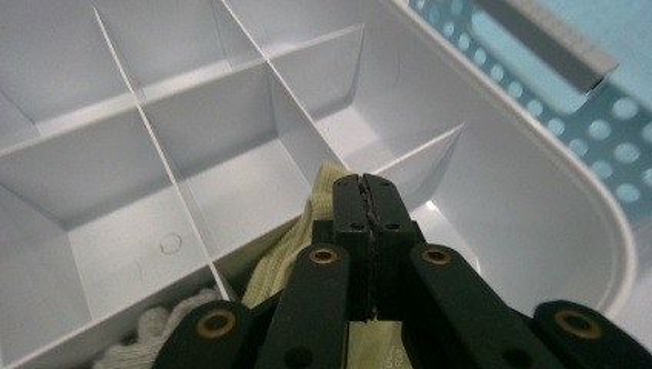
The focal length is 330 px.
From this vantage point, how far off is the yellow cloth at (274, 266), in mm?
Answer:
111 mm.
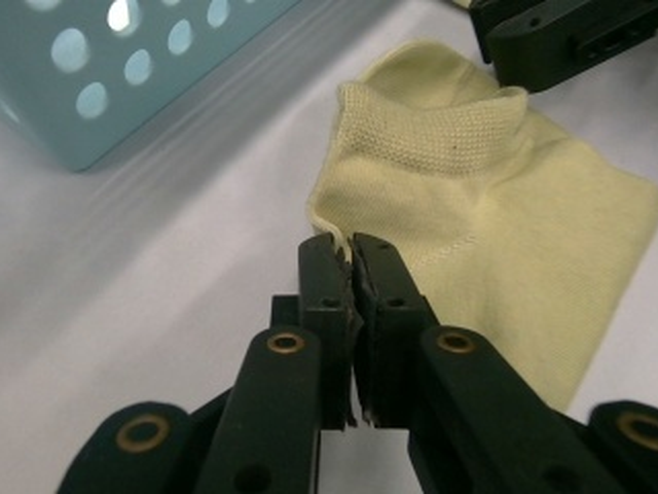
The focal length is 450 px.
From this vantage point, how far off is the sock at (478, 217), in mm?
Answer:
112 mm.
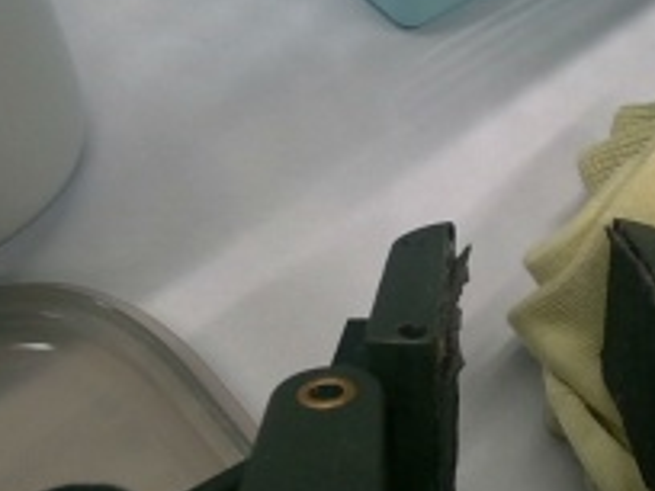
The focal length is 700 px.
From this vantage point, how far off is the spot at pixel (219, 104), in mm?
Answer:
154 mm.
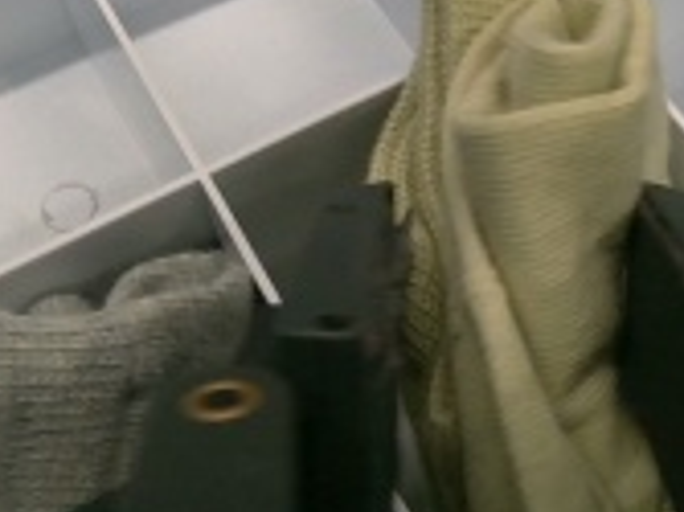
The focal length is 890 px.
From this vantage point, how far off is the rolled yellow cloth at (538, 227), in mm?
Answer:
86 mm.
